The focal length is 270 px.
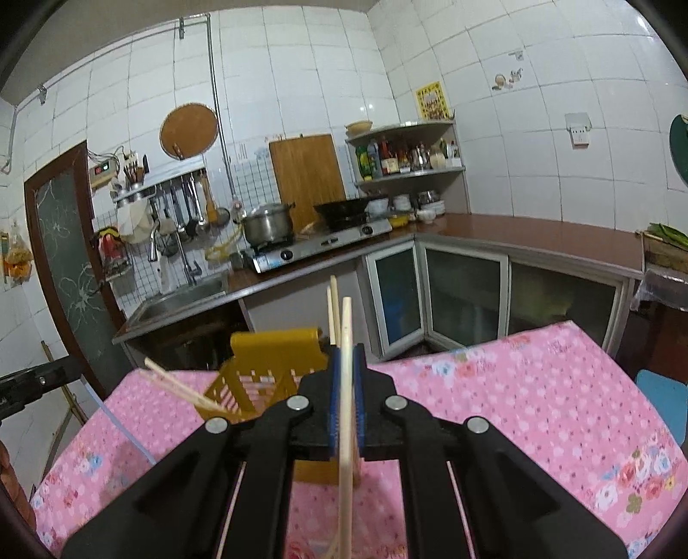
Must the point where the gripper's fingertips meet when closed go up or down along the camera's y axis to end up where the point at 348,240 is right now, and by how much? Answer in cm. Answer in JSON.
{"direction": "up", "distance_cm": 23.8}

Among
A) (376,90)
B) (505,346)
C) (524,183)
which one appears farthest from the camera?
(376,90)

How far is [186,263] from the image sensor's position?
125.7cm

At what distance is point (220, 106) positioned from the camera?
1231 millimetres

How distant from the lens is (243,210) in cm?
141.4

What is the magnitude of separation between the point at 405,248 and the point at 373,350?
592 millimetres

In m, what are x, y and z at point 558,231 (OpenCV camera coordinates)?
(0.946, -0.226, 0.874)

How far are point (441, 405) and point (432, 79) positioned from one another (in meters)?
1.929

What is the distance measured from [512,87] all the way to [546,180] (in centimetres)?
55.7

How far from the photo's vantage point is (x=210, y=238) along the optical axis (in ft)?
4.536

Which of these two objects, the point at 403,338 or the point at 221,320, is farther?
the point at 403,338

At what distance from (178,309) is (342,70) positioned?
1903 mm

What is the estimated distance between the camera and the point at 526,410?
26.0 centimetres

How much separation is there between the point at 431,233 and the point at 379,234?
0.273m

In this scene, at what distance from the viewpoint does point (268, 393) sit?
0.293 metres

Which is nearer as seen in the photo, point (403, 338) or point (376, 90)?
point (403, 338)

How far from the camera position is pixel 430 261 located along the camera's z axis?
1309 millimetres

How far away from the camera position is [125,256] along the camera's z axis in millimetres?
1157

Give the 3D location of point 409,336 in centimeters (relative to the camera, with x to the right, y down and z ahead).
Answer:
(37.8, 31.3, 150.0)

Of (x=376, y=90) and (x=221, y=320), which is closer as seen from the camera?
(x=221, y=320)

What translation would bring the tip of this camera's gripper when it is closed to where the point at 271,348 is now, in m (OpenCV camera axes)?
(-0.079, 0.033, 0.139)

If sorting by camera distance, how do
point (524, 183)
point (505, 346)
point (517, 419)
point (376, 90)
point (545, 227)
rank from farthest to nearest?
1. point (376, 90)
2. point (524, 183)
3. point (545, 227)
4. point (505, 346)
5. point (517, 419)

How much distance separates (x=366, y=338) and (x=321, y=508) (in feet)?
4.034

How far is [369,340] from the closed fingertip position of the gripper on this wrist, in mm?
1351

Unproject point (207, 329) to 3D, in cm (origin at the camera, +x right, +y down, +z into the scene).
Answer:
(-59.8, 20.3, 103.5)

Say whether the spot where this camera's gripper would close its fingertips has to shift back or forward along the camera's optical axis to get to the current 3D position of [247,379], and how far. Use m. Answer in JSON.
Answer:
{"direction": "forward", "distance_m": 0.161}

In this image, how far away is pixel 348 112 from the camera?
5.290ft
